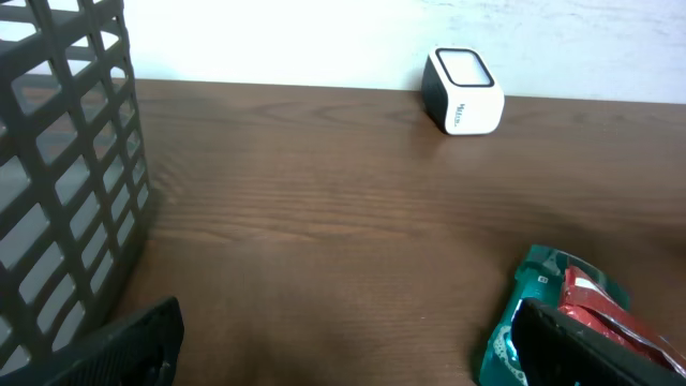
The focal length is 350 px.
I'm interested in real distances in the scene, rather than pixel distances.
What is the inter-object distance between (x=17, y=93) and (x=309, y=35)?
1.487 feet

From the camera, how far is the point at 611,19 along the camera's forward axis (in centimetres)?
56.6

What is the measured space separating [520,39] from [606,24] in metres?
0.145

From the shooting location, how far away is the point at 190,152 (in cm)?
39.7

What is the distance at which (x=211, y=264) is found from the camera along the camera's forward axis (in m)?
0.280

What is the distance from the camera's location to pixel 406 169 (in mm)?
413

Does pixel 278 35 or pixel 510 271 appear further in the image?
pixel 278 35

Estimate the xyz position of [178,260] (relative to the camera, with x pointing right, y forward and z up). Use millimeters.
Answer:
(-134, 280, -53)

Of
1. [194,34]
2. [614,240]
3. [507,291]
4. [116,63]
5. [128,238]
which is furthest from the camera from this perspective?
[194,34]

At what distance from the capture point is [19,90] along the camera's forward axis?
0.429 feet

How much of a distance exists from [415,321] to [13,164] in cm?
24.4

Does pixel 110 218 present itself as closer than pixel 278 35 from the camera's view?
Yes

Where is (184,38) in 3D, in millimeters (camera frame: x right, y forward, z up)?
(-236, 509, 229)

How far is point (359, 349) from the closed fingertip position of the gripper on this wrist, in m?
0.160

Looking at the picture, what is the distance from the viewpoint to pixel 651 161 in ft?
1.608

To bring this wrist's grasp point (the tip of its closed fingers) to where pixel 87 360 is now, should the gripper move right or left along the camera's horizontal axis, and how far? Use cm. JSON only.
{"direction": "left", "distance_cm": 4.8}

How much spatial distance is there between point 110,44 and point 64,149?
0.087m

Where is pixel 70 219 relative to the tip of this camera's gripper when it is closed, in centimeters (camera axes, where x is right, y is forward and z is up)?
(-12.9, 6.7, 2.2)

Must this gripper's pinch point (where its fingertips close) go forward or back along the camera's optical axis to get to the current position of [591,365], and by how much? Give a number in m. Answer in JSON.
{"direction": "back", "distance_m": 0.029}

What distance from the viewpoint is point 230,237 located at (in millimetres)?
303

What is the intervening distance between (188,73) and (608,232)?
23.50 inches

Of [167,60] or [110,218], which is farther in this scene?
[167,60]

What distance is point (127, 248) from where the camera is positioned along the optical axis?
0.244 meters

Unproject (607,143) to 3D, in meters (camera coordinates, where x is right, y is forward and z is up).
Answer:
(0.398, 0.522, 0.077)

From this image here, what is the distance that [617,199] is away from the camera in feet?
1.335

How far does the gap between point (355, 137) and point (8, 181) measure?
1.190 feet

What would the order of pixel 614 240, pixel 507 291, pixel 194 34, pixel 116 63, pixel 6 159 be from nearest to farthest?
pixel 6 159, pixel 116 63, pixel 507 291, pixel 614 240, pixel 194 34
